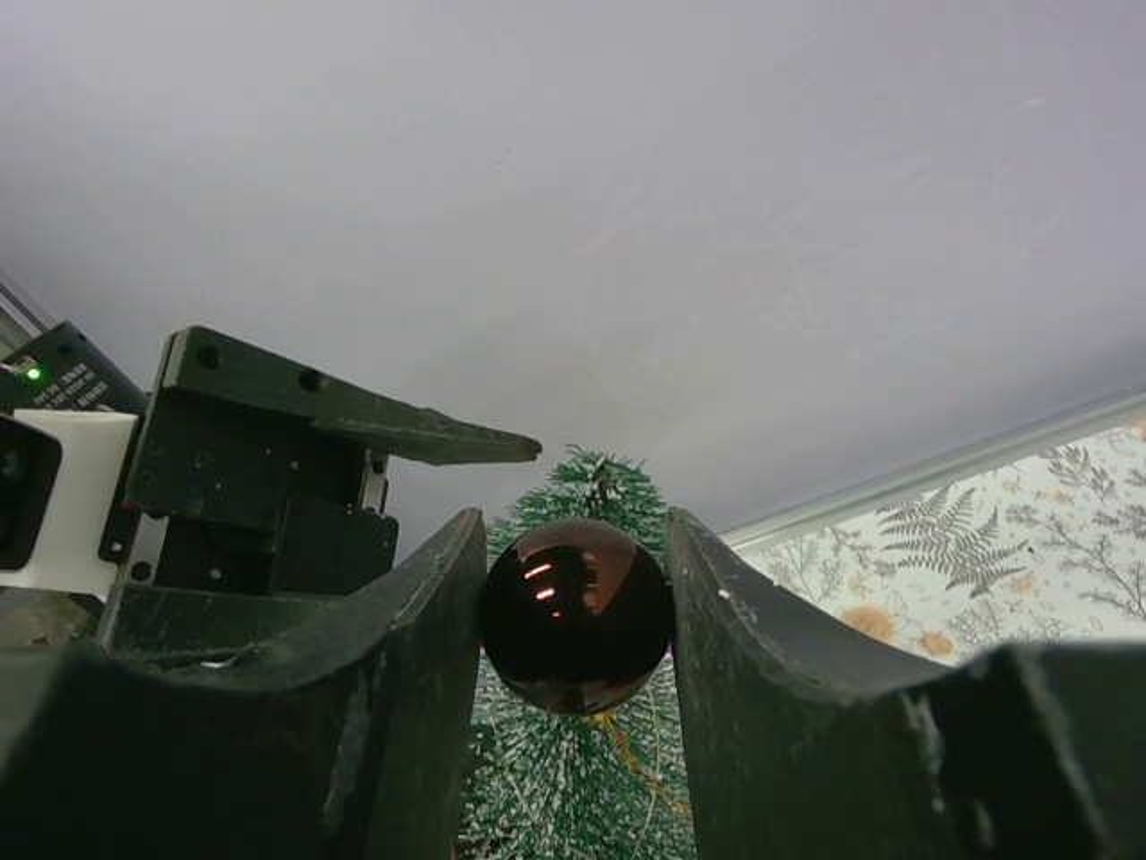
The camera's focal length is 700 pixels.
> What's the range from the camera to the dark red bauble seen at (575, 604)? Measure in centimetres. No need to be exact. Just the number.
12
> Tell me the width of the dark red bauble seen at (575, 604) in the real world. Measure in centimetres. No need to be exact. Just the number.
3
